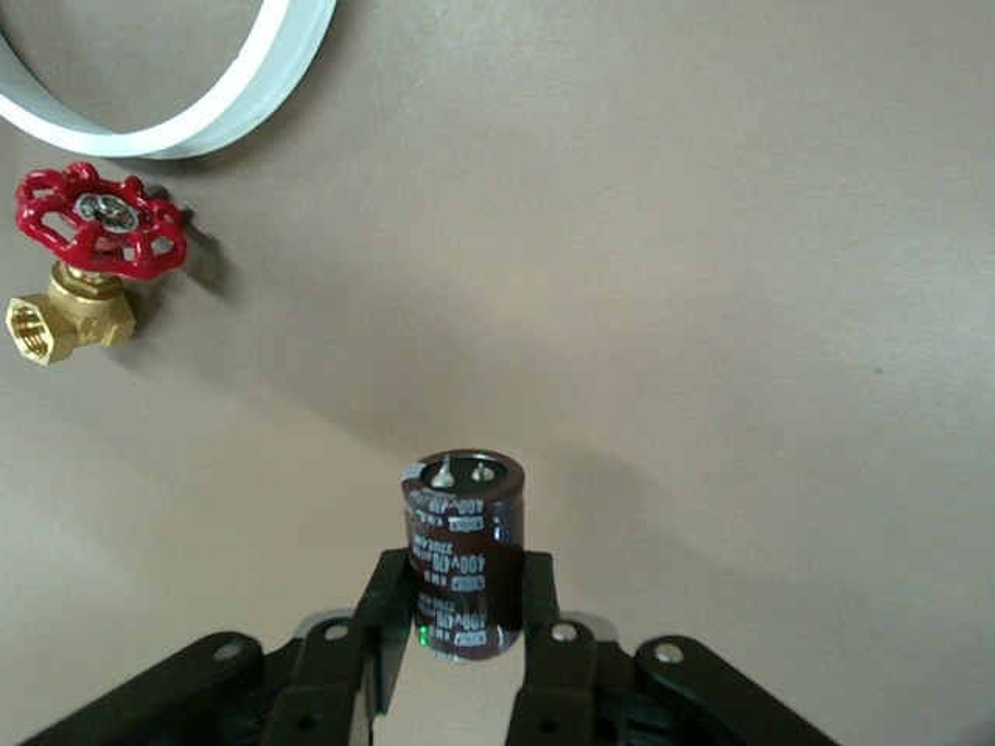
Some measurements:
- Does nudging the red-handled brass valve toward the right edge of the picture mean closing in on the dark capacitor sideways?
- Yes.
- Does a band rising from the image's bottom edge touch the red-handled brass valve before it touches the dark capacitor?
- No.
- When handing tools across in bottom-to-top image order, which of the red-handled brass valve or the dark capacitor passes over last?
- The red-handled brass valve.
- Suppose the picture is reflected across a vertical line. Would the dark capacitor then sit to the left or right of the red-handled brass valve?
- Left.
